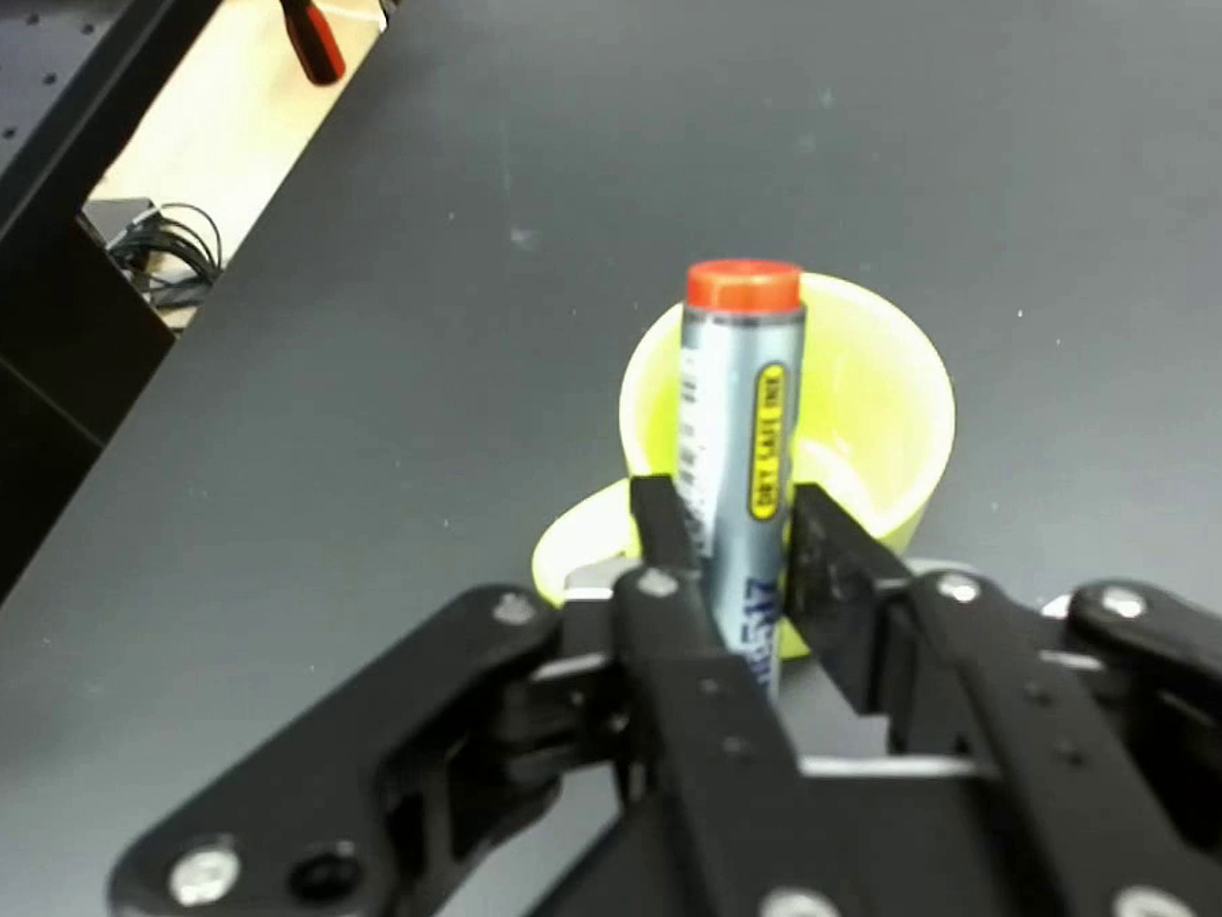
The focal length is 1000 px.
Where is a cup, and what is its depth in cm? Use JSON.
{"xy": [872, 444], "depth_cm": 28.9}
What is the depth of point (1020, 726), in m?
0.093
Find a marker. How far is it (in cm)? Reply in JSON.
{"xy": [745, 314], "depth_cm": 14.3}
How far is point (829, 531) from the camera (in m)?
0.147
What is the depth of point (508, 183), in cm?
43.6
